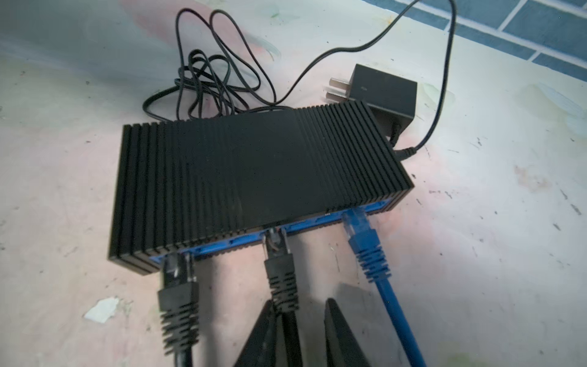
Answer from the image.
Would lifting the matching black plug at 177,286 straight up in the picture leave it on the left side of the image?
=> yes
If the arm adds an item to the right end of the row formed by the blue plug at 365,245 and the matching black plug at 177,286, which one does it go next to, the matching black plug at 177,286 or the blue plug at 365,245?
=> the blue plug
